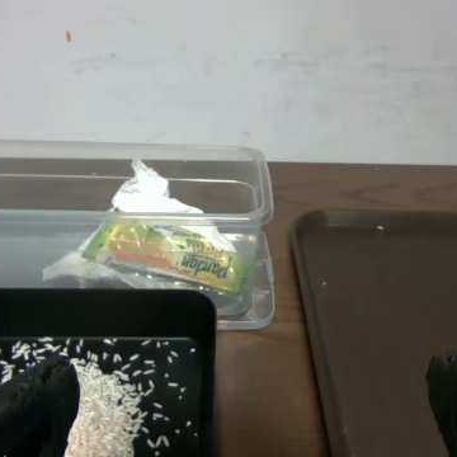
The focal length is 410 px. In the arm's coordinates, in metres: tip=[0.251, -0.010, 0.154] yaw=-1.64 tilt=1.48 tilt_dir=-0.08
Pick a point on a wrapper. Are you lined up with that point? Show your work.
Wrapper: pixel (174, 249)
Where the gripper would land if lowered straight down: below the picture
Error right in the picture: about -0.060 m
Error up in the picture: about 0.239 m
Picture right, in the arm's axes = (cos(yaw), sin(yaw)) = (cos(-1.64), sin(-1.64)) = (-0.069, -0.998)
Picture up, in the arm's axes = (-sin(yaw), cos(yaw)) = (0.998, -0.069)
Move = error right * picture right + error up * picture up = -0.060 * (-0.069, -0.998) + 0.239 * (0.998, -0.069) = (0.243, 0.043) m
Goal = tip + move = (0.251, -0.010) + (0.243, 0.043) = (0.494, 0.033) m
Distance to move = sqrt(0.243^2 + 0.043^2) = 0.247 m
Lined up (within 0.02 m)? 0.247 >= 0.02, so no
